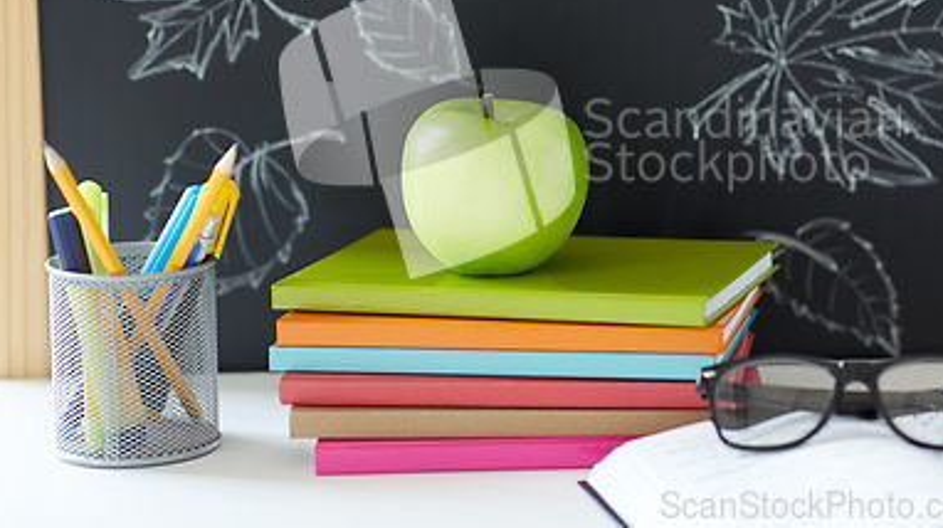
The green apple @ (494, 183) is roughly 8.1 cm across.
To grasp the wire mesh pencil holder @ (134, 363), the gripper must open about 7.2 cm.
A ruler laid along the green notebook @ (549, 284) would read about 22.2 cm.
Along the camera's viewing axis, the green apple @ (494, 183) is 69.8 cm out.
